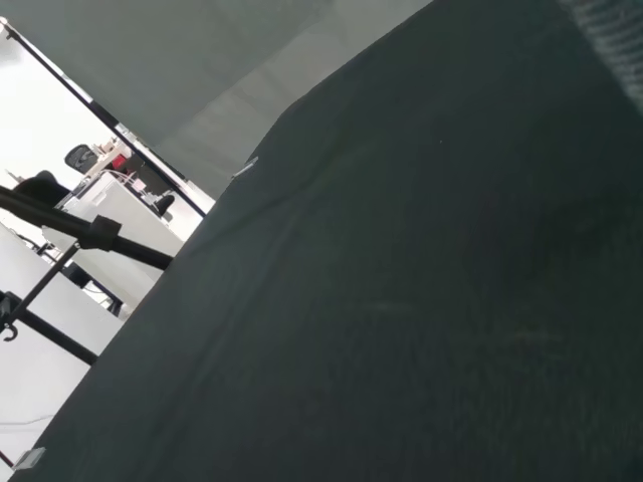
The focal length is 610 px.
Operator: Estimate how far from the lens the spot at column 145, row 435 is. Give it in cm.
Robot: 39.0
Operator: Is it the spot at column 244, row 446 or the spot at column 239, row 161 that's farther from the camera?
Robot: spot at column 239, row 161
Operator: Say which is nearer to the lens: the spot at column 493, row 209 or the spot at column 504, row 83.
Robot: spot at column 493, row 209
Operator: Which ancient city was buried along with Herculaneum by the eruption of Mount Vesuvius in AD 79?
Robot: Pompeii
Operator: Which one is closer up, the spot at column 494, row 308 or the cloth at column 422, row 300?
Robot: spot at column 494, row 308
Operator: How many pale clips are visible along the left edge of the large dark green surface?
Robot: Two
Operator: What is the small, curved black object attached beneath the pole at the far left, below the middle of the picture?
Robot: It is a black hook.
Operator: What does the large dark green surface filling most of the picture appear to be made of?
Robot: Fabric
